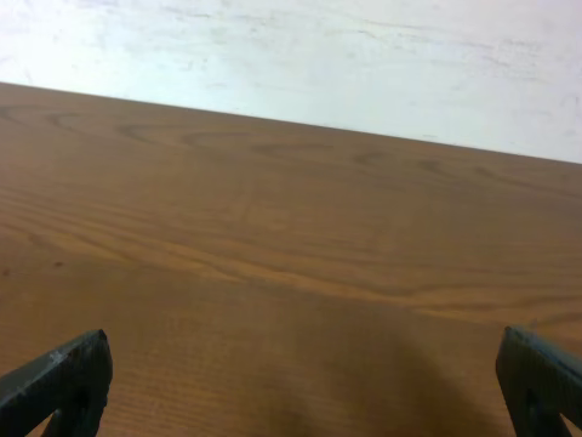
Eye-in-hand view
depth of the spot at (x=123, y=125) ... 562 millimeters.
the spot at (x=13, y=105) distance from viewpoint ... 593 millimeters.
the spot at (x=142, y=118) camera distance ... 586 millimeters.
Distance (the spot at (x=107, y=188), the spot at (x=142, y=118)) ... 194 millimeters.
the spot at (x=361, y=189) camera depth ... 466 millimeters.
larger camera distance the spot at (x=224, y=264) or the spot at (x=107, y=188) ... The spot at (x=107, y=188).
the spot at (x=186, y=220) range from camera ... 397 millimeters.
